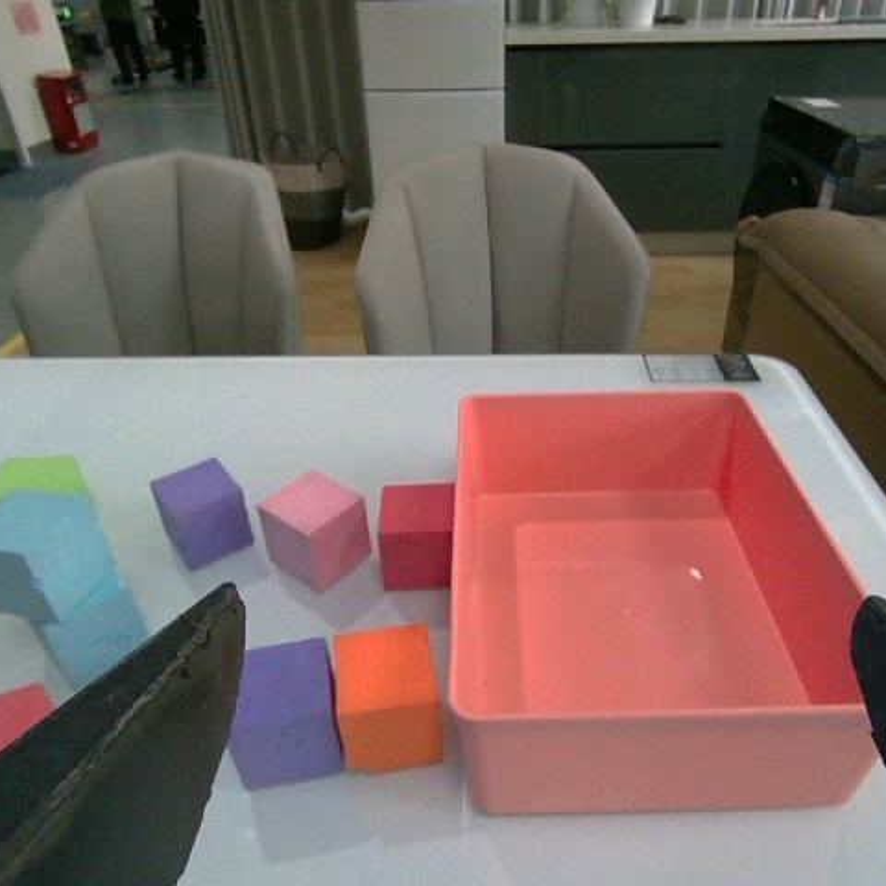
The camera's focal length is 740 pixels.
Prompt: If we only count the gripper's forward direction, how far is the stacked blue blocks at (35, 550) from the fingertips? (in metres) Leave out the unit.
Response: 0.273

Prompt: How far laterally do the gripper fingers have to travel to be aligned with the stacked blue blocks at (35, 550)? (in metres) Leave out the unit. Positive means right.
Response: -0.281

